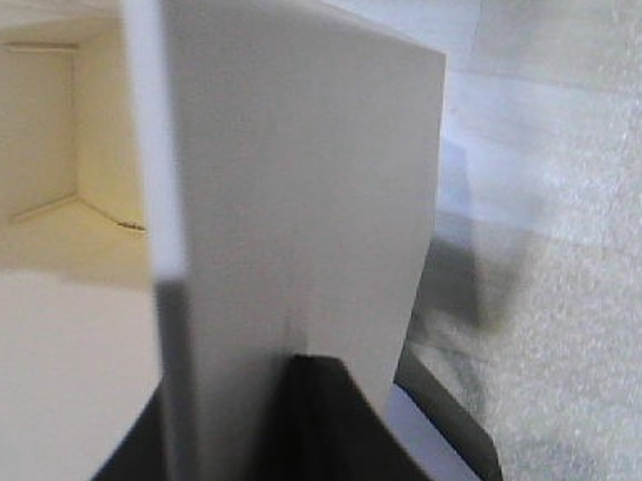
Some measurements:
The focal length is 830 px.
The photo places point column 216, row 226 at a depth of 10.5 cm.
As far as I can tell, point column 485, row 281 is 77.9 cm from the camera.
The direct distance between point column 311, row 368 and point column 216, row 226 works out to 2.4 cm.
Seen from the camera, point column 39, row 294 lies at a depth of 44.8 cm.
